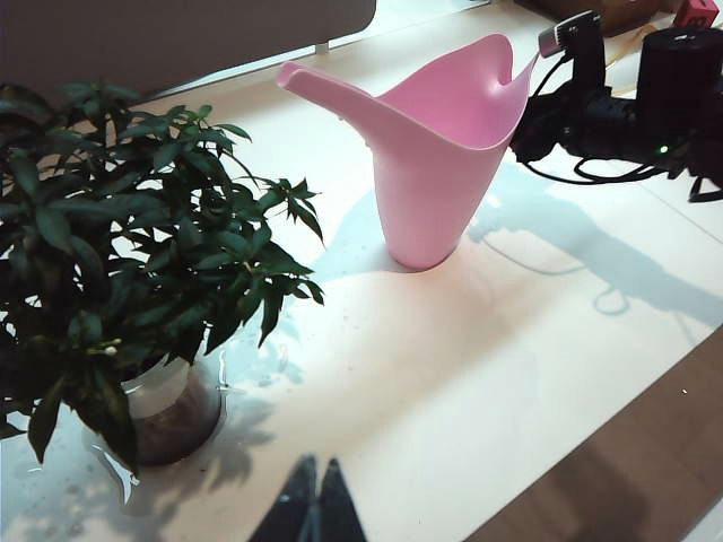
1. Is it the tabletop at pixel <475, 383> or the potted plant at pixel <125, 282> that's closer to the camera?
The potted plant
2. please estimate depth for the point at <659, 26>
101.5 centimeters
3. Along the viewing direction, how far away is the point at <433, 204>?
48.2 centimeters
